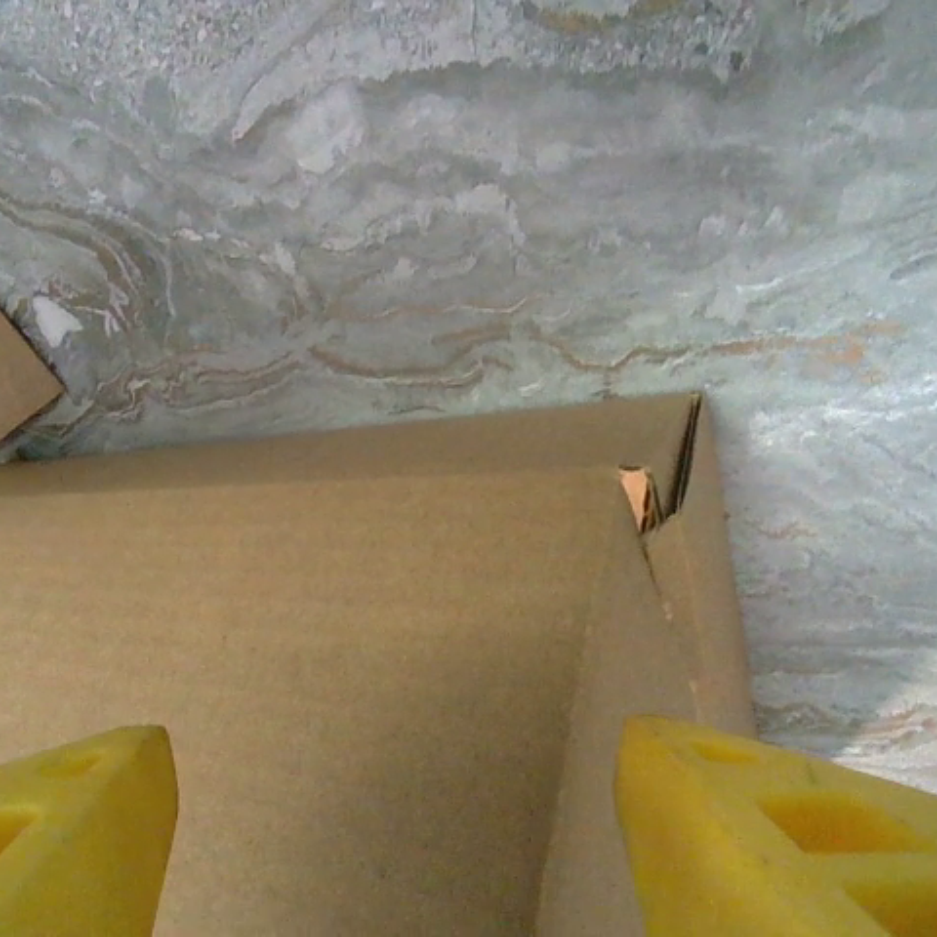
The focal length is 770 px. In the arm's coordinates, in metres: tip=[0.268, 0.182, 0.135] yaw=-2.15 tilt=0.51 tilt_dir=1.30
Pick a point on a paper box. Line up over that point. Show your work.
Paper box: pixel (391, 635)
Going straight down, the gripper lands at: (558, 483)
Offset right in the picture ≈ -0.019 m
Offset up in the picture ≈ -0.020 m
Picture right, in the arm's axes = (cos(yaw), sin(yaw)) = (cos(-2.15), sin(-2.15)) = (-0.547, -0.837)
Picture up, in the arm's axes = (-sin(yaw), cos(yaw)) = (0.837, -0.547)
Move = offset right × picture right + offset up × picture up = -0.019 × (-0.547, -0.837) + (-0.020) × (0.837, -0.547) = (-0.006, 0.027) m
Target = tip + move = (0.268, 0.182) + (-0.006, 0.027) = (0.262, 0.209) m
Distance to move = √((-0.006)² + 0.027²) = 0.028 m
Lined up to begin with (within 0.02 m)? 0.028 ≥ 0.02, so no
